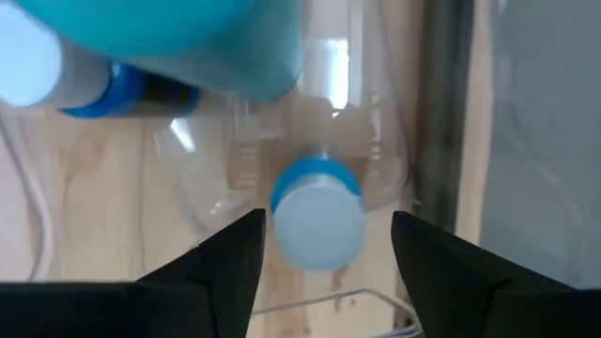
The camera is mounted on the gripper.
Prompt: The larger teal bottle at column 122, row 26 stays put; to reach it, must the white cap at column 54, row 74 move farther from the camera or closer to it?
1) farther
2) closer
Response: 2

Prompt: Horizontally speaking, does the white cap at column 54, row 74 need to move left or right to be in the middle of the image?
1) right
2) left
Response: 1

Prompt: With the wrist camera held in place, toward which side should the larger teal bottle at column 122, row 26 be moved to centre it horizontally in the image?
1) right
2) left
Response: 1

